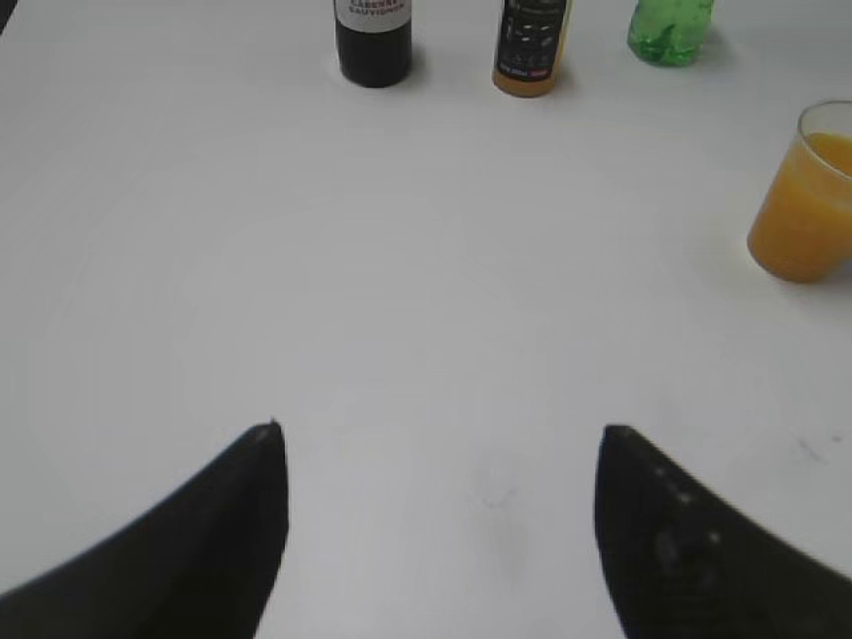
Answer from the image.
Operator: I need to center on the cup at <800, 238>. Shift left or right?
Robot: right
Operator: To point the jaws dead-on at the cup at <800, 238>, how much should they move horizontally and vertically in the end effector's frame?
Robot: right: 8.5 in, down: 1.2 in
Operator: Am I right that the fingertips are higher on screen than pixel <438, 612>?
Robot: yes
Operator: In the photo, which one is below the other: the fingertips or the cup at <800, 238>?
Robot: the fingertips
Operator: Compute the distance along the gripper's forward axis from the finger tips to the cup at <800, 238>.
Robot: 10.9 in
